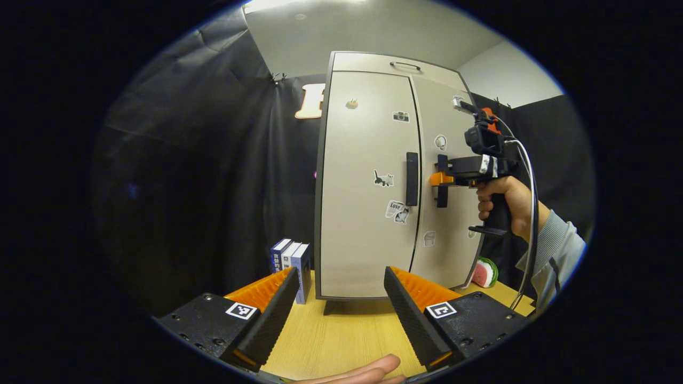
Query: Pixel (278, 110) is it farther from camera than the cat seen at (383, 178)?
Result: yes
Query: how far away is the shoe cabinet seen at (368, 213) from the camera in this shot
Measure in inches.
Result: Maybe 16.0in.
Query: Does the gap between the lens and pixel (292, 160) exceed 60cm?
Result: yes
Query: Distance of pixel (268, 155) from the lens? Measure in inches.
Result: I'd estimate 32.7in.
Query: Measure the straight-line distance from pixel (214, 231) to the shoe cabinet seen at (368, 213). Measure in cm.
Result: 53.3cm
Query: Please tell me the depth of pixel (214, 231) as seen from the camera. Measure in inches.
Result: It's roughly 18.7in from the lens.
